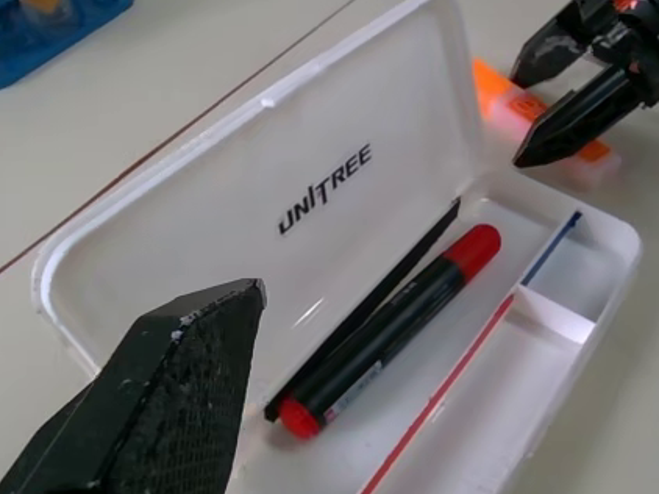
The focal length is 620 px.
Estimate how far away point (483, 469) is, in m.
0.224
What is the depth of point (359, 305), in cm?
25.2
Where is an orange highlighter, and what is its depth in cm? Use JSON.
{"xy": [509, 111], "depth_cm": 34.0}
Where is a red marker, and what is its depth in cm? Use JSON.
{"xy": [358, 361], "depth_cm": 23.3}
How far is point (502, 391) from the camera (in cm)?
24.5
